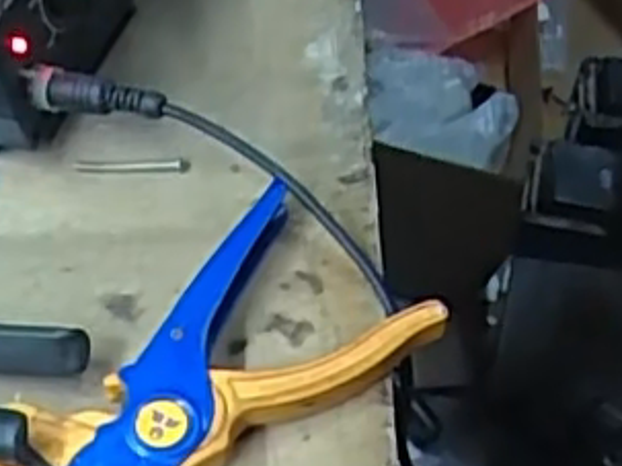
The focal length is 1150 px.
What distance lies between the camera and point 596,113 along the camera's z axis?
0.96m

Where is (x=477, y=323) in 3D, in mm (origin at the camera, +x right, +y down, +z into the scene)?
(192, 104, 1340)

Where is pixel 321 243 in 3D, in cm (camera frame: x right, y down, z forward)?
(0.4, 0.4, 45.1)

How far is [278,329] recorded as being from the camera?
1.413 ft

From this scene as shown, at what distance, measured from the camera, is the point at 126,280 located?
44.8 centimetres

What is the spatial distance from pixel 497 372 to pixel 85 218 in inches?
28.29

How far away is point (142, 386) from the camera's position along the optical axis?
15.52 inches

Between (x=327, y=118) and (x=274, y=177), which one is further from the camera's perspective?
(x=327, y=118)

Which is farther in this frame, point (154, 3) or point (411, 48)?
point (411, 48)

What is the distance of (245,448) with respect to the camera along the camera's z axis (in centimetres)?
40.1

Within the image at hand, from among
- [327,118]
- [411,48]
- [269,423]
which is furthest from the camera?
[411,48]

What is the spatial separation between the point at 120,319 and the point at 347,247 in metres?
0.09

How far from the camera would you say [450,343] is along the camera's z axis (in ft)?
4.37

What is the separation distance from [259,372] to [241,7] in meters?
0.20

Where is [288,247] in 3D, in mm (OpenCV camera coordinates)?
(-9, 6, 454)

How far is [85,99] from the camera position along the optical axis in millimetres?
454

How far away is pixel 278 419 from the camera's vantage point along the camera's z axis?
1.325 ft

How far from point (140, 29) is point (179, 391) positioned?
202 millimetres

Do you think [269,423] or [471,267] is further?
[471,267]

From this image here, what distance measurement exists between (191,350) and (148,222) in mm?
79

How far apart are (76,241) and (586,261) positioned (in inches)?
22.40

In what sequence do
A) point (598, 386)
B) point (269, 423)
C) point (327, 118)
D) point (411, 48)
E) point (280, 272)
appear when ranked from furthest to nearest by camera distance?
point (411, 48) > point (598, 386) > point (327, 118) > point (280, 272) > point (269, 423)

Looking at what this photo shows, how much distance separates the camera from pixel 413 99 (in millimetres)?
1245
